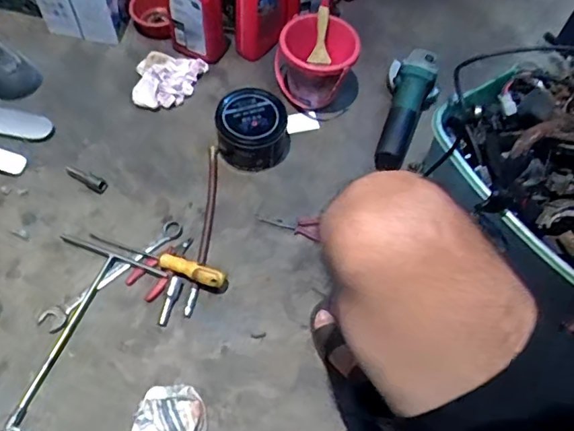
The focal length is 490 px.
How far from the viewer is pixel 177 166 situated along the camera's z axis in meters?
0.97

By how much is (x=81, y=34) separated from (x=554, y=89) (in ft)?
3.17

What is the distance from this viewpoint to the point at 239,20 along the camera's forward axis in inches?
41.89

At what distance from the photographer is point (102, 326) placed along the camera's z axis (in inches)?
30.51

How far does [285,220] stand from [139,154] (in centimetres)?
31.4

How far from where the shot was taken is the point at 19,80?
997mm

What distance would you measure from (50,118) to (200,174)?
34.0 centimetres

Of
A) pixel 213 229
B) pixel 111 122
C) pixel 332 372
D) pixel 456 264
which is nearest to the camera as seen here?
pixel 456 264

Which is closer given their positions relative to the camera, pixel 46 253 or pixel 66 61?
pixel 46 253

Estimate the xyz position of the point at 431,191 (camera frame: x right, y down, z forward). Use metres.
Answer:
(0.105, -0.017, 0.355)

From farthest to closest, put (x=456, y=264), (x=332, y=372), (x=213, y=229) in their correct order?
(x=213, y=229)
(x=332, y=372)
(x=456, y=264)

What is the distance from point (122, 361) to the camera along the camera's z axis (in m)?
0.76

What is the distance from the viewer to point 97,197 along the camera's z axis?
0.89 m

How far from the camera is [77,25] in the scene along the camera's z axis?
1.08 m

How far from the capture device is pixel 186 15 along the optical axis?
3.320 ft

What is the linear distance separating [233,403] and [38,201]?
1.654 ft

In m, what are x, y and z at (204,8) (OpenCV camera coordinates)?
(-0.168, -0.424, 1.005)

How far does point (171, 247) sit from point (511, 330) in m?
0.61

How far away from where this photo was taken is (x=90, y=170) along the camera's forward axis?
0.90 meters

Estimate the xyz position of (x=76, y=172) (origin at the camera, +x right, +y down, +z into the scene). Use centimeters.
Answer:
(-38.8, -8.0, 90.3)

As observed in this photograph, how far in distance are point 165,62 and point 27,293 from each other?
54.6 centimetres

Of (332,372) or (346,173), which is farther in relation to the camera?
(346,173)
